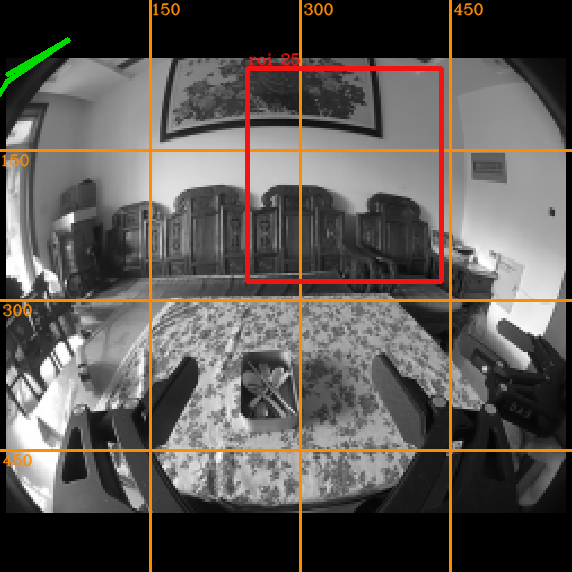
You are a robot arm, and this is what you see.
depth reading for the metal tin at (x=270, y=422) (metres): 0.37
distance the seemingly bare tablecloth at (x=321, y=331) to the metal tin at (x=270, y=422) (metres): 0.40
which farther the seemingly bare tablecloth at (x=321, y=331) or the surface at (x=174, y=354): seemingly bare tablecloth at (x=321, y=331)
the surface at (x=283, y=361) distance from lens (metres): 0.55
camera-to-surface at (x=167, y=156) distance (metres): 1.27
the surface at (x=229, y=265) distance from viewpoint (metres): 1.54
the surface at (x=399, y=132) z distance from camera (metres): 1.22
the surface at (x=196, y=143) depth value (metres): 1.25
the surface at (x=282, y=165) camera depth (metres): 1.38
